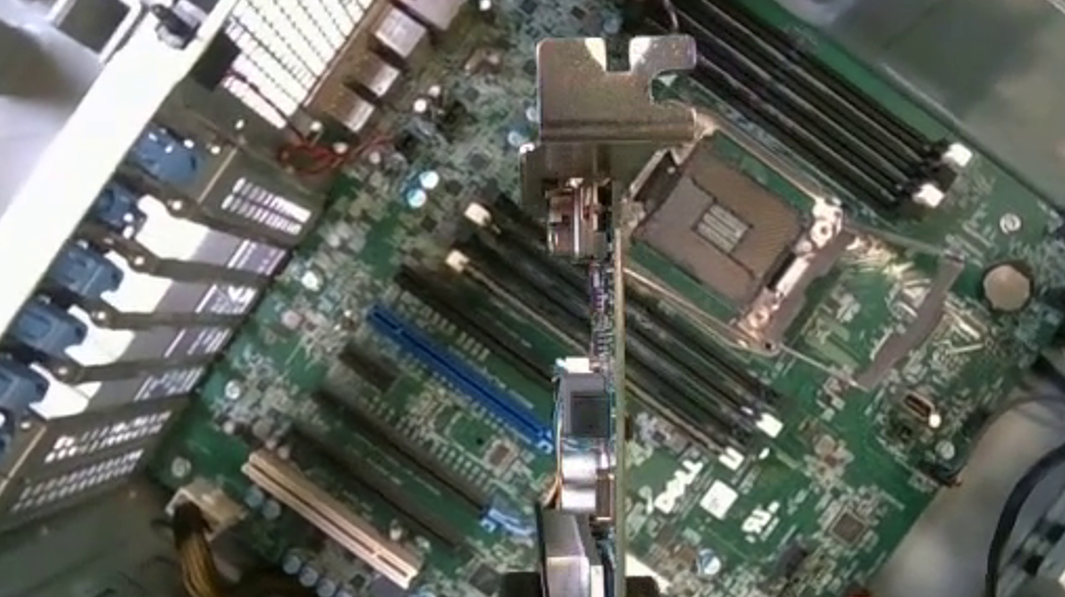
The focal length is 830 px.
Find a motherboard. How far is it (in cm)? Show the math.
Pixel: (850, 285)
Endpoints: (341, 166), (902, 538)
Apparent size = √((902 − 341)² + (538 − 166)²) = 673 px
Physical size ≈ 28.9 cm
Depth = focal length × physical size ÷ apparent size = 830 × 28.9 ÷ 673 = 35.6 cm
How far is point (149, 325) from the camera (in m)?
0.275
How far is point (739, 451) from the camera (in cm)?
34.3
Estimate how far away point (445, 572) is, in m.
0.357
